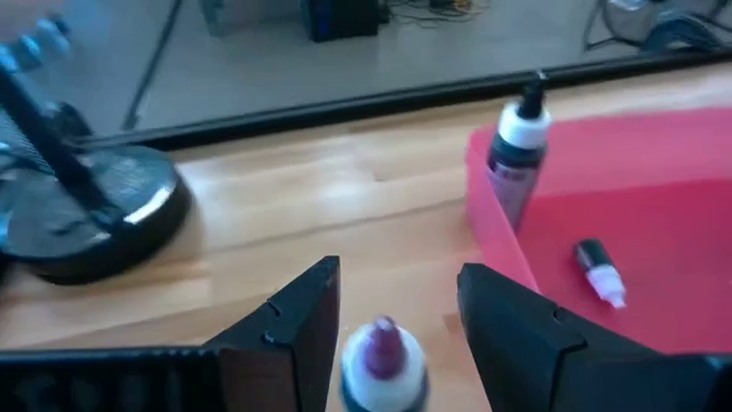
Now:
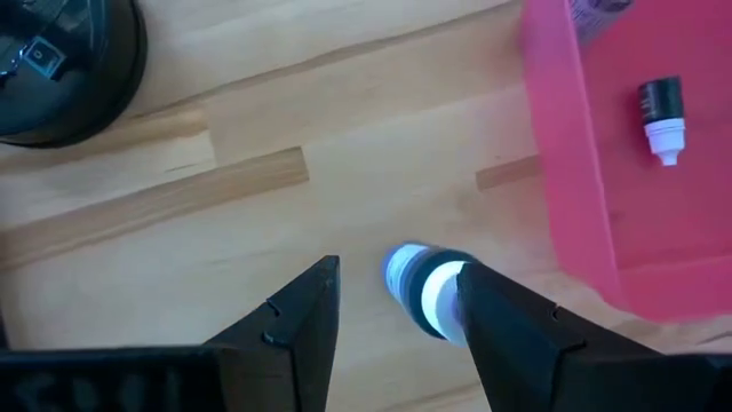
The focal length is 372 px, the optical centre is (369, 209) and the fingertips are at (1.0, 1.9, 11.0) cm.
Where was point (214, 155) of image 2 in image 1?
[211, 295]
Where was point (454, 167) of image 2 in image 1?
[423, 310]
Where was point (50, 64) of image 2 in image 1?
[111, 219]
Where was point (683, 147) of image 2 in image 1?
[623, 290]
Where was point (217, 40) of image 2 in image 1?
[239, 217]
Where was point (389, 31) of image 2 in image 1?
[370, 214]
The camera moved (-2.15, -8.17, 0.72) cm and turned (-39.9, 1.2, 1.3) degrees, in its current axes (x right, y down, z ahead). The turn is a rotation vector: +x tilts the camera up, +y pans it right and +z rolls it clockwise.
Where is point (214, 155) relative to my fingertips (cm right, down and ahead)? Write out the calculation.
In image 1: (211, 295)
Lens distortion: small
With the camera's turn undone = (211, 295) rotated by (39.9, -1.2, -1.3) degrees = (186, 24)
Shift in y = 24 - 155 = -131 px
Pixels from centre = 24 - 209 = -185 px
Depth = (focal length × move down - pixels from centre × move ahead) / shift = (372 × (-8.17) - (-185) × 0.72) / (-131) = (-3039.24 - (-133.2)) / (-131) = -2906.04 / (-131) = 22.2 cm
Right of the camera = (x - centre x) × depth / focal length = (214 - 369) × 22.2 / 372 = -9.2 cm
Down from the camera = (y - centre y) × depth / focal length = (155 - 209) × 22.2 / 372 = -3.2 cm
Offset = (right, down, depth) - fingertips = (-9.2, -3.2, 22.2) - (1.0, 1.9, 11.0) = (-10.2, -5.1, 11.2) cm
Would closing now pinch that exact spot? no
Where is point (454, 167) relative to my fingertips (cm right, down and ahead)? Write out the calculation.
In image 1: (423, 310)
Lens distortion: small
With the camera's turn undone = (423, 310) rotated by (39.9, -1.2, -1.3) degrees = (417, 37)
Shift in y = 37 - 167 = -130 px
Pixels from centre = 37 - 209 = -172 px
Depth = (focal length × move down - pixels from centre × move ahead) / shift = (372 × (-8.17) - (-172) × 0.72) / (-130) = (-3039.24 - (-123.84)) / (-130) = -2915.4 / (-130) = 22.4 cm
Right of the camera = (x - centre x) × depth / focal length = (454 - 369) × 22.4 / 372 = 5.1 cm
Down from the camera = (y - centre y) × depth / focal length = (167 - 209) × 22.4 / 372 = -2.5 cm
Offset = (right, down, depth) - fingertips = (5.1, -2.5, 22.4) - (1.0, 1.9, 11.0) = (4.1, -4.4, 11.4) cm
Would closing now pinch that exact spot? no
